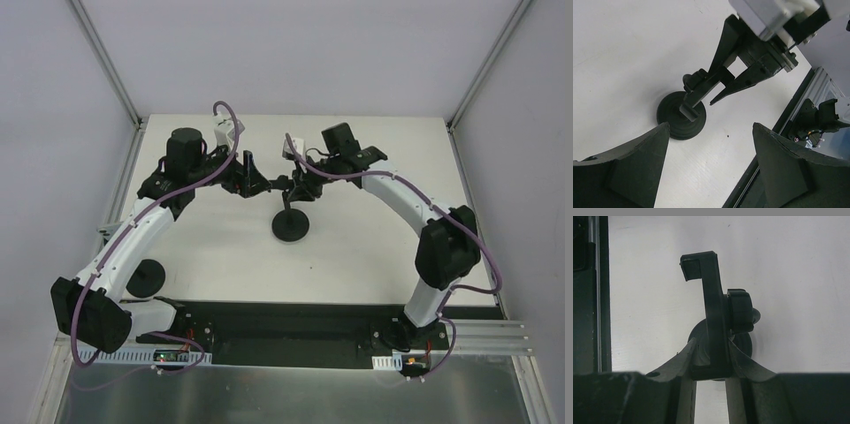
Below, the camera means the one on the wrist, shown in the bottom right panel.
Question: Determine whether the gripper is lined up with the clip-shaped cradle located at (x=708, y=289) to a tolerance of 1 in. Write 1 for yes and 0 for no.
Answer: 0

